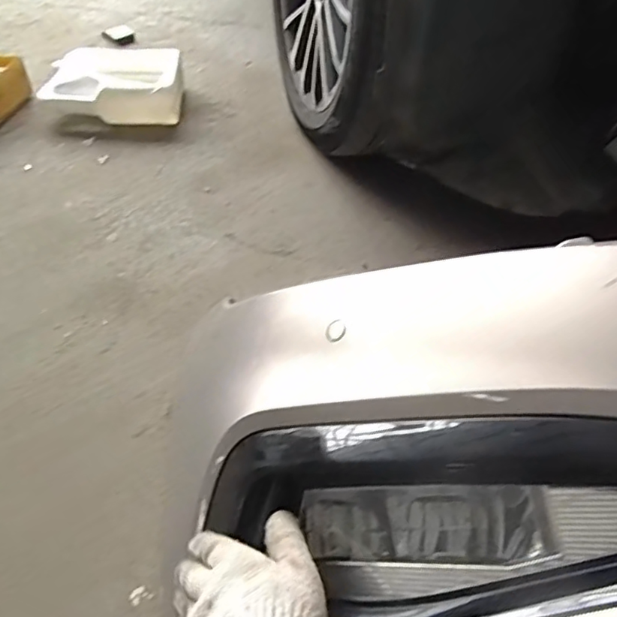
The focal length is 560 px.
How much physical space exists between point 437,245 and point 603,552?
29.16 inches

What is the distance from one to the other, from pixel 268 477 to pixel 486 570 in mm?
160

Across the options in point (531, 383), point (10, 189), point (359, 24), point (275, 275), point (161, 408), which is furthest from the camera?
point (10, 189)

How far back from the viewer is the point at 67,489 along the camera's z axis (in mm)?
737

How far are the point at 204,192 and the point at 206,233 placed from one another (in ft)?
0.406

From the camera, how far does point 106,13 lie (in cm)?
169.7

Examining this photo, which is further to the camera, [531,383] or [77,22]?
[77,22]

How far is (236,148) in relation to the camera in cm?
126.4

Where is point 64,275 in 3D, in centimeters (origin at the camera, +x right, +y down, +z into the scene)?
(-42.8, -5.9, 97.8)

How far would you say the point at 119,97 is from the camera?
49.69 inches

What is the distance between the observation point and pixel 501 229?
96.3cm

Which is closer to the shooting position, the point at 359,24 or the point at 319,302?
the point at 319,302

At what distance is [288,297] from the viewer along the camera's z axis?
0.513m

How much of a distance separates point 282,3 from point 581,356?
126.1 centimetres

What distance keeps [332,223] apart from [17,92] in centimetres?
83.8

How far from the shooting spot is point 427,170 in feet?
3.135

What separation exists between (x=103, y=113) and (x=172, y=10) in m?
0.705

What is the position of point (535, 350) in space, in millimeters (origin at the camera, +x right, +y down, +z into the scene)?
(141, 26, 346)

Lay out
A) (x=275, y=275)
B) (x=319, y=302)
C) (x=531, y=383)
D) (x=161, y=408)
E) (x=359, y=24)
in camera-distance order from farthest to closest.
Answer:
(x=275, y=275)
(x=359, y=24)
(x=161, y=408)
(x=319, y=302)
(x=531, y=383)

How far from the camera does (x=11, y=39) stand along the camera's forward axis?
1.581 meters

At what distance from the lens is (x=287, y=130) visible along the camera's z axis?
1321 millimetres

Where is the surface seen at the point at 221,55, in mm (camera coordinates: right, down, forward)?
(-248, -724, 1589)

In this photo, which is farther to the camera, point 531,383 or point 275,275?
point 275,275
